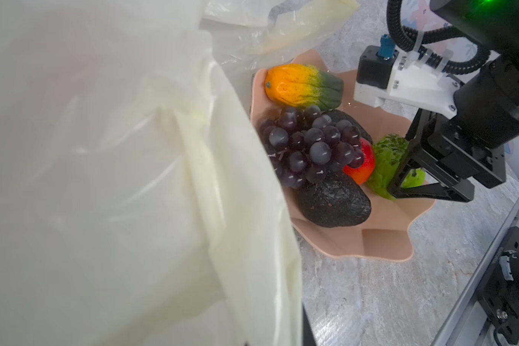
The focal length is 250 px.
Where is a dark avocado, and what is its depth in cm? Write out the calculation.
Position in the image: (333, 202)
Endpoints: (307, 219), (361, 188)
Size in the image = √((361 - 307)² + (219 - 188)²) = 62 px
True size ≈ 6.3 cm
Distance = focal length × true size / size in the image = 250 × 6.3 / 62 = 25.4 cm
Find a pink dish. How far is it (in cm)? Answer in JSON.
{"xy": [378, 238], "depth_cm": 27.8}
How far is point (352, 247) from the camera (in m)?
0.25
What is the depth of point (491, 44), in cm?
16.5
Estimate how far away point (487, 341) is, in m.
0.33
